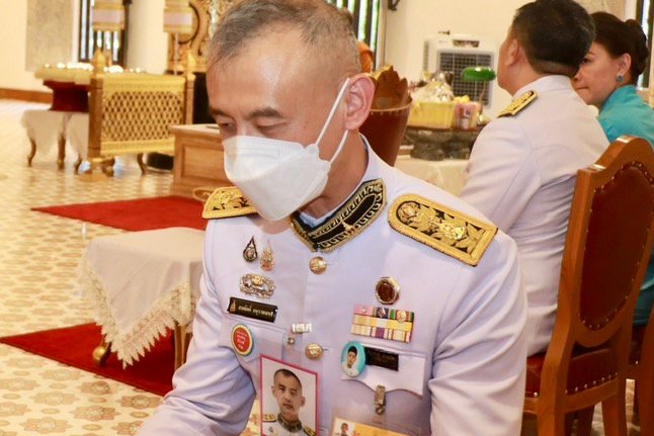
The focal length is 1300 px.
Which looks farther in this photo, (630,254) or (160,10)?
(160,10)

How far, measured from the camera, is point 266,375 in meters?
2.16

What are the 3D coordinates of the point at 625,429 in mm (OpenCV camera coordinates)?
(970, 696, 4455)

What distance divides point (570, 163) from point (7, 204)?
670 centimetres

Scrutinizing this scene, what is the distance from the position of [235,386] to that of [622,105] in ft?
11.3

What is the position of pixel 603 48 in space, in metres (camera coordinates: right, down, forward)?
(1.12, -0.70, 5.52)

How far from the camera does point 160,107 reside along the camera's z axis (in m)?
12.4

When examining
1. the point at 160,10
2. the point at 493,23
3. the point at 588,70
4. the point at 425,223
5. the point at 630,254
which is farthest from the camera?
the point at 160,10

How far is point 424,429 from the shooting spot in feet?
6.86

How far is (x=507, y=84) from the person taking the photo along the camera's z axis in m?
4.65

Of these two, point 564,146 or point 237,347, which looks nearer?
point 237,347

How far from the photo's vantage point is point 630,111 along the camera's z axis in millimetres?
5297

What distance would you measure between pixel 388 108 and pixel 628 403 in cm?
251

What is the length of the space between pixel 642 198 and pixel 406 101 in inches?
173

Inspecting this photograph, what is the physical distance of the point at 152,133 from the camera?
1237cm

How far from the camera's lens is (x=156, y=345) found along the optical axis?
19.5 ft

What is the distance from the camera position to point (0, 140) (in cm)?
1514

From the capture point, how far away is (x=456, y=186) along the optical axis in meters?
8.25

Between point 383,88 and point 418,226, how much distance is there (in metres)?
6.11

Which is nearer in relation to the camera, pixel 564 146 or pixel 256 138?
pixel 256 138

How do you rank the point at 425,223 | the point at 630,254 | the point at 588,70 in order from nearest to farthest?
1. the point at 425,223
2. the point at 630,254
3. the point at 588,70

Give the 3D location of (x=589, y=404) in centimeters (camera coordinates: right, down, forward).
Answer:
(80, 57, 416)

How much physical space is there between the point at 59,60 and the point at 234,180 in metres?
19.7
